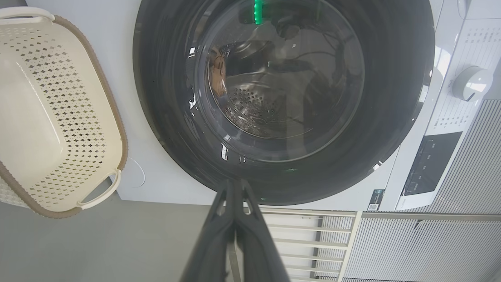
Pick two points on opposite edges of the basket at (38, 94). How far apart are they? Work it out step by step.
Physical size ≈ 26.9 cm
Edge pixels: (38, 8), (38, 213)
Apparent size = 213 - 8 = 205 px
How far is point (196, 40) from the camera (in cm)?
35.8
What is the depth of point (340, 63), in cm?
35.1
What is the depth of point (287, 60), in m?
0.38
